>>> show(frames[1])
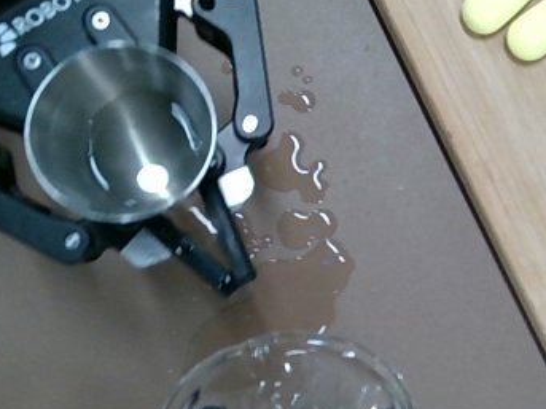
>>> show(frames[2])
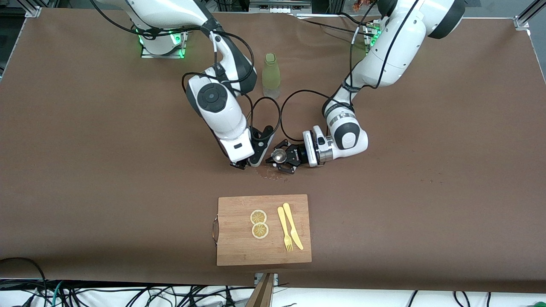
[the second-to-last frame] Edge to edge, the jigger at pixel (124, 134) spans five centimetres.
